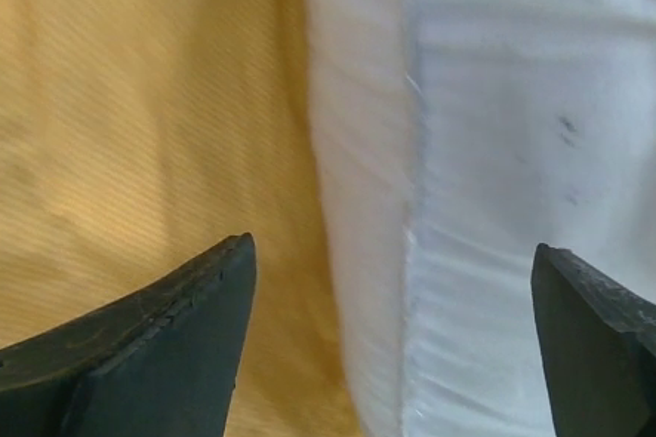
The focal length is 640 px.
Compared with the fingertips, the white pillow at (547, 114) sits off to the side by 36mm to the right.
The approach depth from the fingertips to the white pillow at (547, 114) is about 30mm.
